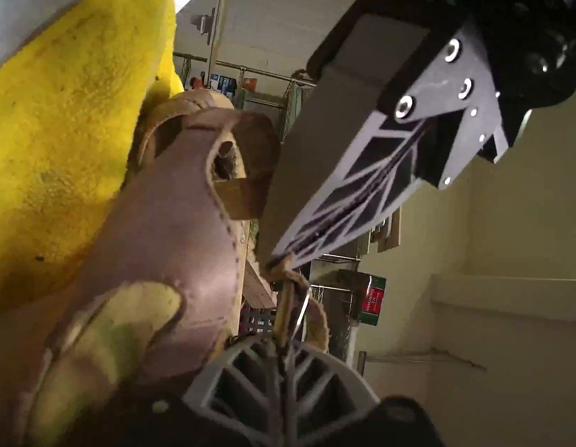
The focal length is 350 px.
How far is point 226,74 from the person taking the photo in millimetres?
2590

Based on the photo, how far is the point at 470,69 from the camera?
0.087 metres

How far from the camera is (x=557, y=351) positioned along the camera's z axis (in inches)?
70.67

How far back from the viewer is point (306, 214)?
0.333 ft

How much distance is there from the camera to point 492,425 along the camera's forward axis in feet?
6.875

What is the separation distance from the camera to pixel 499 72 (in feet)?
0.311

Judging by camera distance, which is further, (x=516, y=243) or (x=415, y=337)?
(x=415, y=337)

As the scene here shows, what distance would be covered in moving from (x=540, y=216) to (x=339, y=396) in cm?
285.0

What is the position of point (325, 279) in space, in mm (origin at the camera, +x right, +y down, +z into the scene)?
(286, 410, 2586)

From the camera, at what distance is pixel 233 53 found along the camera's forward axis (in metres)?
2.871

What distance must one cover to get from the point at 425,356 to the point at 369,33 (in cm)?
300.4

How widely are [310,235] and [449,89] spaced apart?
0.058 metres

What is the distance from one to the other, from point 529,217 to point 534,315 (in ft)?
2.779

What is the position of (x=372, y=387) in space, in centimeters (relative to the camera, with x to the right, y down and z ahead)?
(67.5, 127.6, 258.6)

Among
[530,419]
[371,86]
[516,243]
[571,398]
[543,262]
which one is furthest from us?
[516,243]

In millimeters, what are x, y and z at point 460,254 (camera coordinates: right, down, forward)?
(1480, 256, 2867)

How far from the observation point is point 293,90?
256.8cm

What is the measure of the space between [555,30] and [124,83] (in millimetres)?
143

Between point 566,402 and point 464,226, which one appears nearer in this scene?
point 566,402

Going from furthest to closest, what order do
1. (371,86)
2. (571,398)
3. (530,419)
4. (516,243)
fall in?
1. (516,243)
2. (530,419)
3. (571,398)
4. (371,86)

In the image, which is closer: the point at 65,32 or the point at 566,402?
the point at 65,32

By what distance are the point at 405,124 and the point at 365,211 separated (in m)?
0.031

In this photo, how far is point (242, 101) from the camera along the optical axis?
238.8cm
